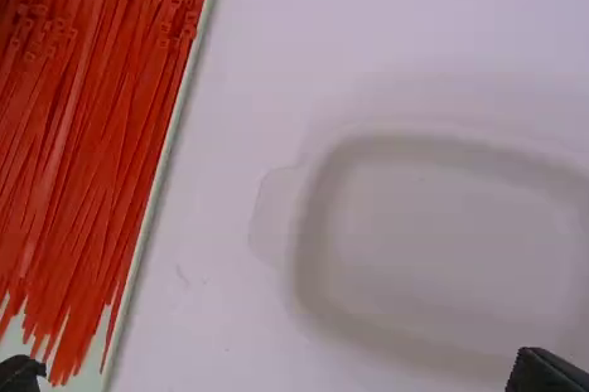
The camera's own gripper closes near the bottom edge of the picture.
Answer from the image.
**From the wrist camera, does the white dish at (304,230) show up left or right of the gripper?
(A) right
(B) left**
A

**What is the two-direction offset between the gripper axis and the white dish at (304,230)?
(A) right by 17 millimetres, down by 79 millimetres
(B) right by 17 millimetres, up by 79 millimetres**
A

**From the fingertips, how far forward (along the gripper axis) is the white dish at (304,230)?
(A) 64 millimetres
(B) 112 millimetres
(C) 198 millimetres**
C

